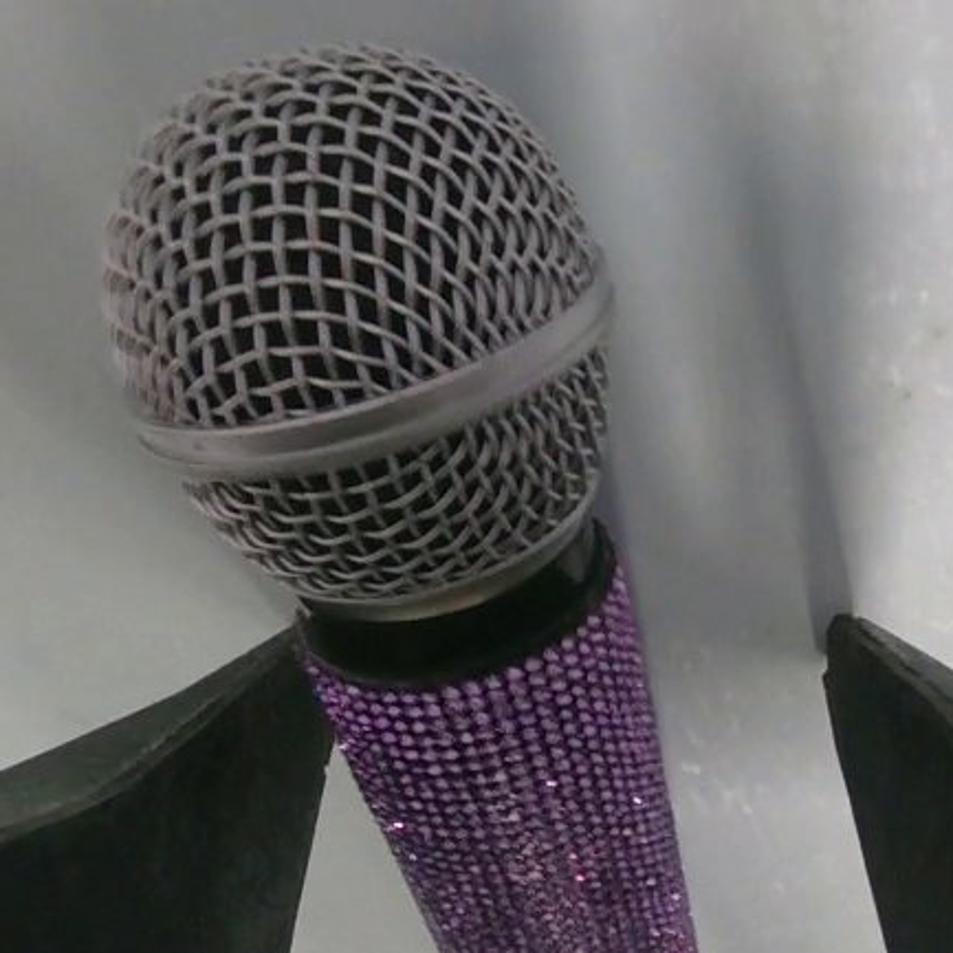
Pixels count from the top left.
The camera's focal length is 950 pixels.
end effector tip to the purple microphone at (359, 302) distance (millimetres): 82
